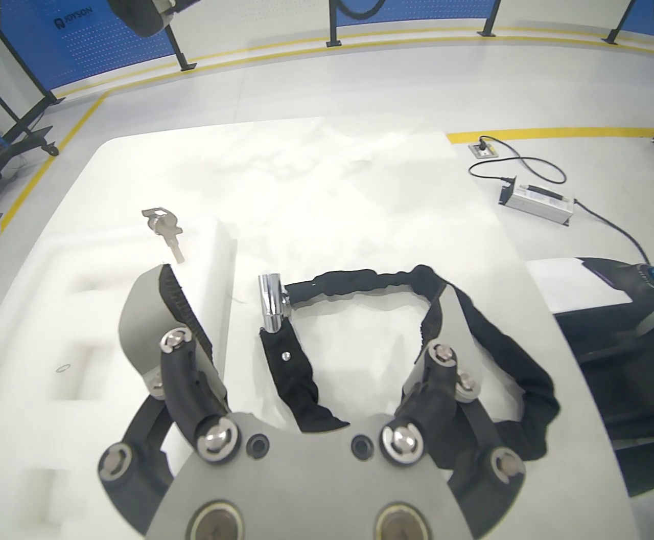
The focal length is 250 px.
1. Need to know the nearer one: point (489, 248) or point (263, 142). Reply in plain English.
It's point (489, 248).
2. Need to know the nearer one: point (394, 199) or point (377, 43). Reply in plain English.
It's point (394, 199).
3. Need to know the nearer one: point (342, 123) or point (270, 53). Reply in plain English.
It's point (342, 123).
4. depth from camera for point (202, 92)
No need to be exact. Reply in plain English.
191 centimeters or so.
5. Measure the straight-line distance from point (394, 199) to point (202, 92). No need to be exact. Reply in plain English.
About 234 centimeters, straight-line.
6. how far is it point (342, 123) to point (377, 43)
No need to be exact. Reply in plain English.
The distance is about 256 centimeters.
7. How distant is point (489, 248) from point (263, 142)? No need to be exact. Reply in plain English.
Close to 35 centimeters.
